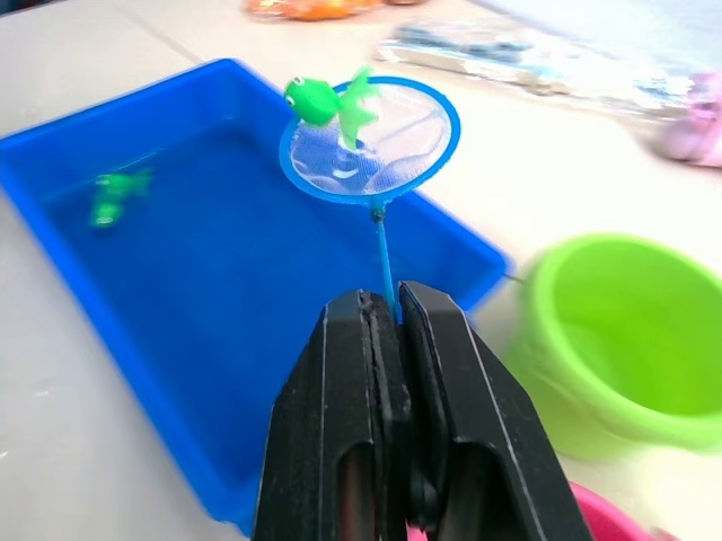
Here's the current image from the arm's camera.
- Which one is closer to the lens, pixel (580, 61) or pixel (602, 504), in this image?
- pixel (602, 504)
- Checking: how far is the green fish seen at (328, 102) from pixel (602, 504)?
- 19.6 cm
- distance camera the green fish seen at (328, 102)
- 18.1 cm
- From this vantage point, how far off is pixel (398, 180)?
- 16.4 cm
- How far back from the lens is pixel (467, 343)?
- 6.8 cm
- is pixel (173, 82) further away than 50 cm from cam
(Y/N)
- N
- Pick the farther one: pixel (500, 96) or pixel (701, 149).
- pixel (500, 96)
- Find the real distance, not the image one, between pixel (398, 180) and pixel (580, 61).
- 48.2 cm
